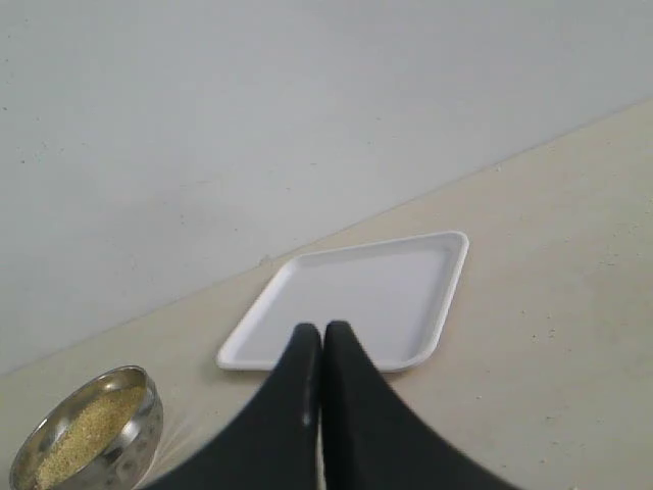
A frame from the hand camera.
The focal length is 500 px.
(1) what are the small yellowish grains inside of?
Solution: the yellowish grains are in the shiny metal bowl.
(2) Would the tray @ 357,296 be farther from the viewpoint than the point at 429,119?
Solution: No.
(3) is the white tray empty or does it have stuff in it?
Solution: it's empty
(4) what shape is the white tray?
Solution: it's a rectangle with rounded corners.
